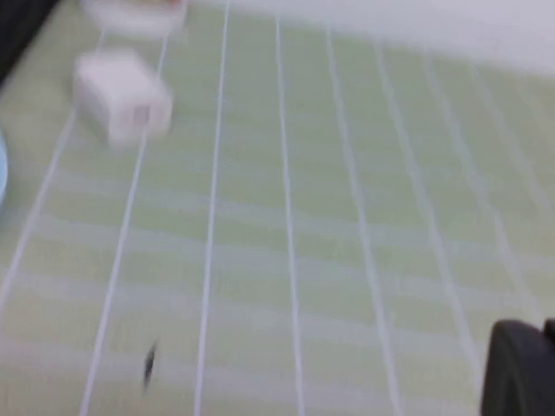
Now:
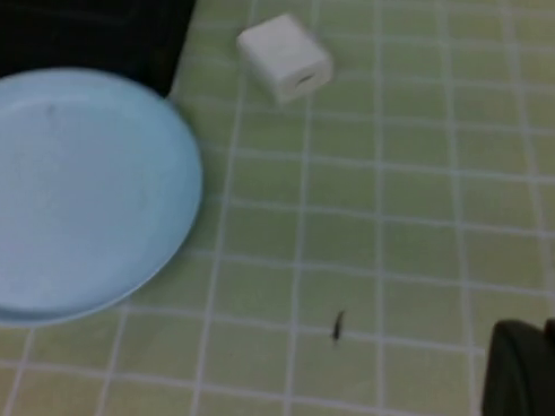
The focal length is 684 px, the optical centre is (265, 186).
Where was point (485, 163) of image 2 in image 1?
[322, 213]
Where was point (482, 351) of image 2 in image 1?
[314, 387]
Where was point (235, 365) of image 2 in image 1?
[13, 392]
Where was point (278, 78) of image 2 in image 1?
[112, 102]
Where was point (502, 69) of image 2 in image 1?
[339, 140]
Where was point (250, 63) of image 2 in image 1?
[82, 95]
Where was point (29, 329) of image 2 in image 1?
out of view
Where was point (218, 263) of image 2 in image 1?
[11, 280]
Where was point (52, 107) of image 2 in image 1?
out of view
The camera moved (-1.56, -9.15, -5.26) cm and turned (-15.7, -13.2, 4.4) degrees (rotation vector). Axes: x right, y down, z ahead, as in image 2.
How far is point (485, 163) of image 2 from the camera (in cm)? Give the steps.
Same point in image 1: (322, 213)
Lens distortion: small
With the camera's turn undone = (322, 213) rotated by (15.7, 13.2, -4.4) degrees = (486, 7)
Disparity in y = 7 - 163 = -156 px
Pixels from centre = 7 - 186 = -179 px
Depth = (focal length * move down - pixels from centre * move ahead) / disparity = (684 * (-9.15) - (-179) * (-5.26)) / (-156) = (-6258.6 - 941.54) / (-156) = -7200.14 / (-156) = 46.2 cm
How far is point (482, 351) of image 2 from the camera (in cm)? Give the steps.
Same point in image 1: (314, 387)
Lens distortion: small
With the camera's turn undone = (314, 387) rotated by (15.7, 13.2, -4.4) degrees = (482, 188)
Disparity in y = 188 - 351 = -163 px
Pixels from centre = 188 - 186 = 2 px
Depth = (focal length * move down - pixels from centre * move ahead) / disparity = (684 * (-9.15) - 2 * (-5.26)) / (-163) = (-6258.6 - (-10.52)) / (-163) = -6248.08 / (-163) = 38.3 cm
